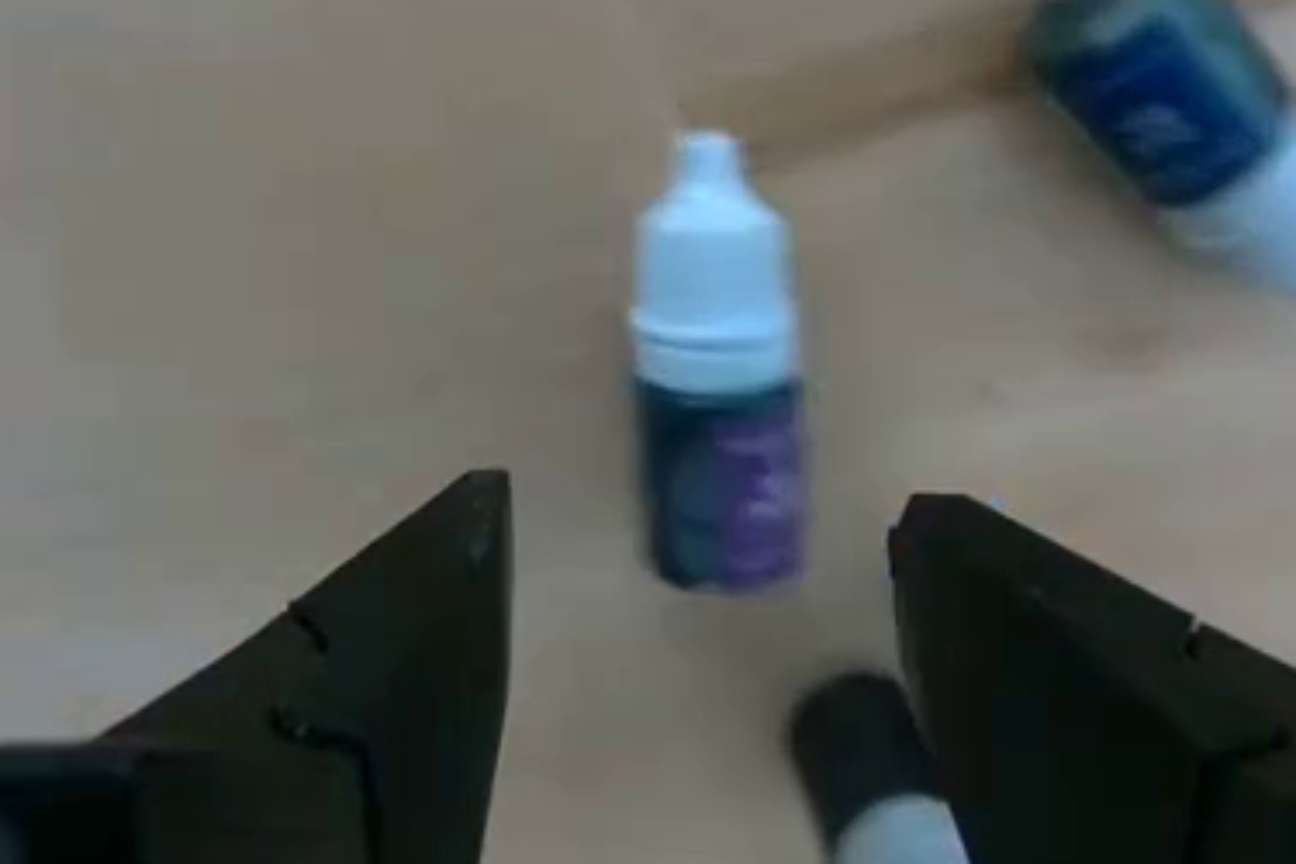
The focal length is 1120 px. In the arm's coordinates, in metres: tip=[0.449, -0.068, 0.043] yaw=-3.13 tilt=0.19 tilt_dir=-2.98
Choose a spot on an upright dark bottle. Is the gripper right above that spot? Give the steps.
Upright dark bottle: at (713, 374)
Where the gripper would land: (696, 488)
Error right in the picture ≈ 0.001 m
Error up in the picture ≈ 0.012 m
Picture right, in the arm's axes = (cos(yaw), sin(yaw)) = (cos(-3.13), sin(-3.13)) = (-1.000, -0.012)
Picture up, in the arm's axes = (-sin(yaw), cos(yaw)) = (0.012, -1.000)
Move = error right · picture right + error up · picture up = 0.001 · (-1.000, -0.012) + 0.012 · (0.012, -1.000) = (-0.001, -0.012) m
Target = tip + move = (0.449, -0.068) + (-0.001, -0.012) = (0.448, -0.080) m
Distance to move = √((-0.001)² + (-0.012)²) = 0.012 m
Lined up (within 0.02 m)? 0.012 < 0.02, so yes
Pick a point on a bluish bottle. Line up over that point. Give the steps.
Bluish bottle: at (1187, 74)
Where the gripper would land: (696, 488)
Error right in the picture ≈ 0.046 m
Error up in the picture ≈ 0.041 m
Picture right, in the arm's axes = (cos(yaw), sin(yaw)) = (cos(-3.13), sin(-3.13)) = (-1.000, -0.012)
Picture up, in the arm's axes = (-sin(yaw), cos(yaw)) = (0.012, -1.000)
Move = error right · picture right + error up · picture up = 0.046 · (-1.000, -0.012) + 0.041 · (0.012, -1.000) = (-0.046, -0.042) m
Target = tip + move = (0.449, -0.068) + (-0.046, -0.042) = (0.403, -0.110) m
Distance to move = √((-0.046)² + (-0.042)²) = 0.062 m
Lined up before moving (within 0.02 m)? 0.062 ≥ 0.02, so no
